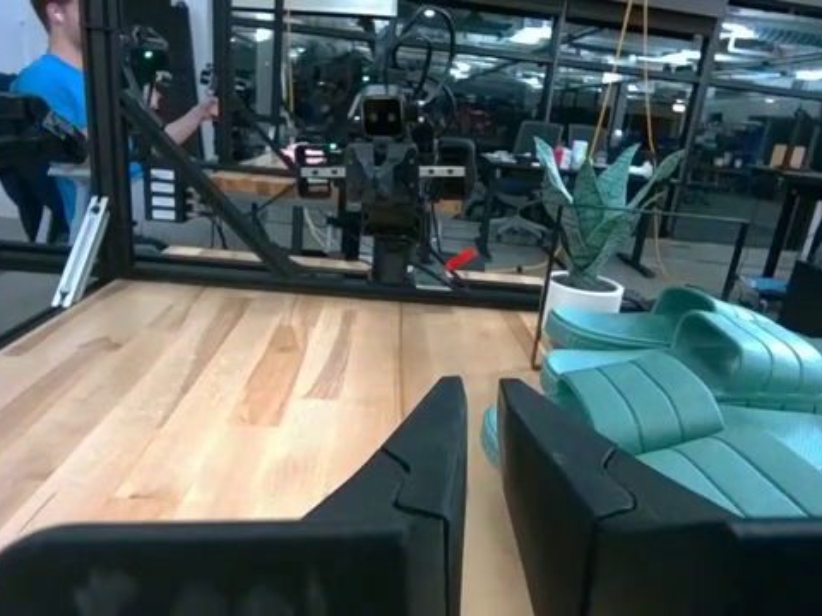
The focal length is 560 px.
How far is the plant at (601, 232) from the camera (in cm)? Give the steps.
Physical size ~ 14.0 cm
Endpoints: (597, 289), (607, 170)
Apparent size = sqrt((607 - 597)**2 + (289 - 170)**2) = 119 px
Depth = focal length * physical size / apparent size = 560 * 14.0 / 119 = 65.9 cm
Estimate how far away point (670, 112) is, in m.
4.909
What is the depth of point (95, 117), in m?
0.655
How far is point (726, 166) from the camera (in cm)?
497.3
